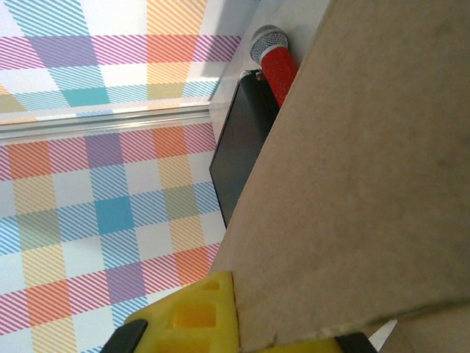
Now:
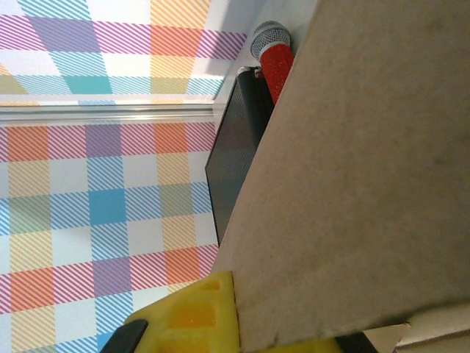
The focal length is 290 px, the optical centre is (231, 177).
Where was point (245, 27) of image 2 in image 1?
[239, 30]
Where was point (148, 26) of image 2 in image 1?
[145, 36]
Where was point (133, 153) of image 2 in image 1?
[134, 160]
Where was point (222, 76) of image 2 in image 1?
[217, 78]
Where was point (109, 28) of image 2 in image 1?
[107, 41]
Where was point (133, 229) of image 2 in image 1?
[141, 235]
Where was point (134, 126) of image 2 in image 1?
[132, 133]
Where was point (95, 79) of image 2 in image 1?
[92, 91]
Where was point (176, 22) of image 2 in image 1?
[172, 30]
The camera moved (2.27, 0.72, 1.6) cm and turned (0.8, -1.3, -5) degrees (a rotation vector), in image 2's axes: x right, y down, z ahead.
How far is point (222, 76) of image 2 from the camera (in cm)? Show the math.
Match in image 1: (217, 78)
Lens distortion: small
Without the rotation = (217, 78) rotated by (-0.8, 1.3, 5) degrees = (232, 82)
Shift in x = 232 - 222 = 10 px
Pixels from centre = 232 - 231 = 1 px
Depth = (focal length * move right - pixels from centre * move ahead) / shift = (290 * 2.27 - 1 * 1.6) / 10 = (658.3 - 1.6) / 10 = 656.7 / 10 = 65.7 cm
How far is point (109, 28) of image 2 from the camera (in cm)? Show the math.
Match in image 1: (107, 41)
Lens distortion: small
Without the rotation = (107, 41) rotated by (-0.8, 1.3, 5) degrees = (127, 37)
Shift in x = 127 - 109 = 18 px
Pixels from centre = 127 - 231 = -104 px
Depth = (focal length * move right - pixels from centre * move ahead) / shift = (290 * 2.27 - (-104) * 1.6) / 18 = (658.3 - (-166.4)) / 18 = 824.7 / 18 = 45.8 cm
